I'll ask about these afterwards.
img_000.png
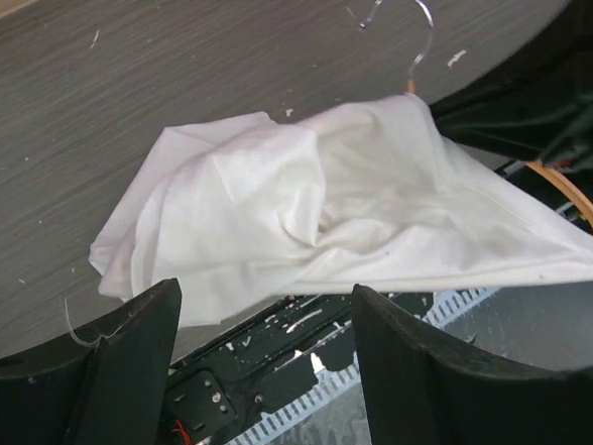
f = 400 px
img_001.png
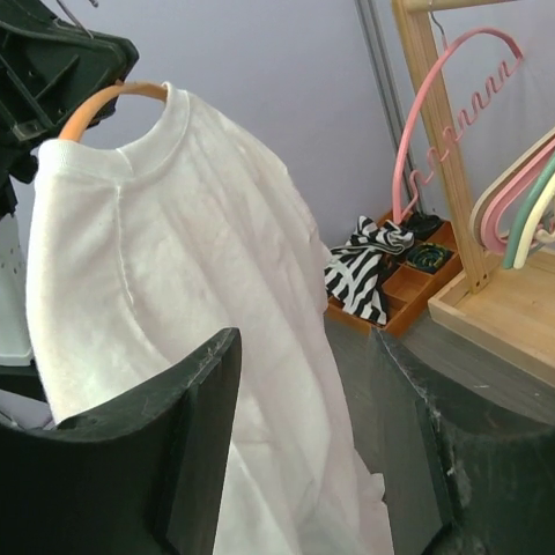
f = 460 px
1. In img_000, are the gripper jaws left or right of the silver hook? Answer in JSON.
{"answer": "left"}
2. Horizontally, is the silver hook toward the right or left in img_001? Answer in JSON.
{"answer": "left"}
